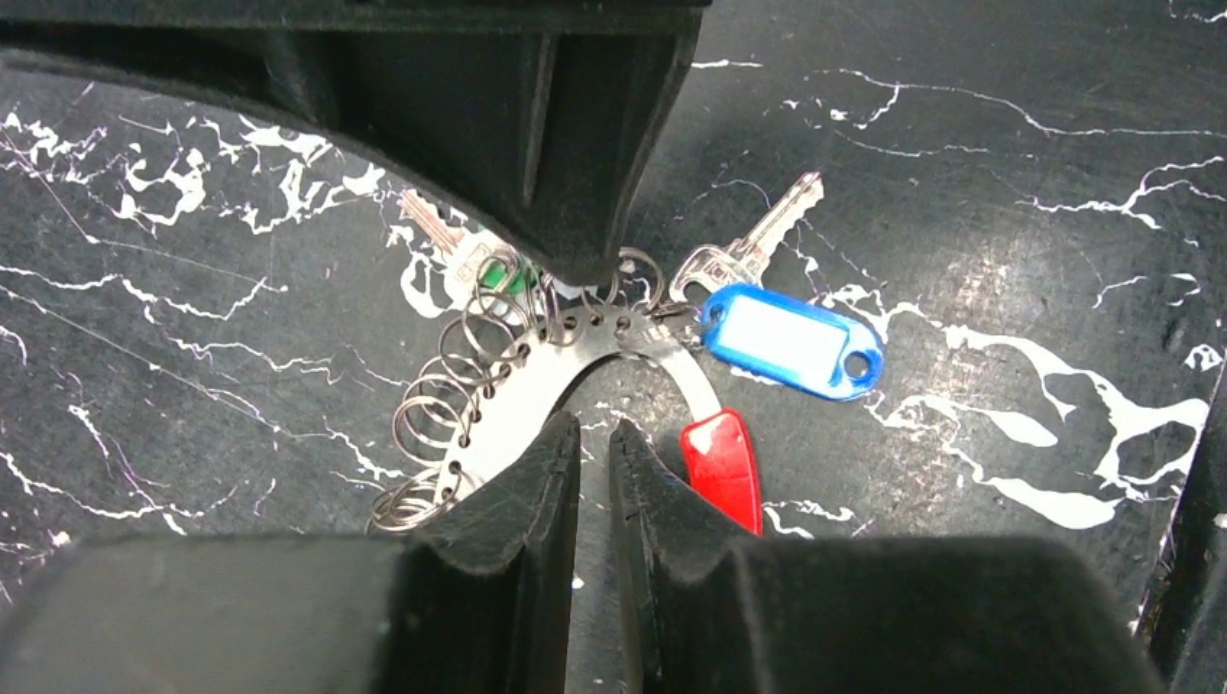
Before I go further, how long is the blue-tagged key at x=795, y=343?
Tip to tip, the blue-tagged key at x=795, y=343 measures about 4.9 cm.

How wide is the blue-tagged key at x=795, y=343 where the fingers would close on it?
A gripper closing on the blue-tagged key at x=795, y=343 needs an opening of about 2.2 cm.

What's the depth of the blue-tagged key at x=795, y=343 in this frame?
The blue-tagged key at x=795, y=343 has a depth from the camera of 16.3 cm.

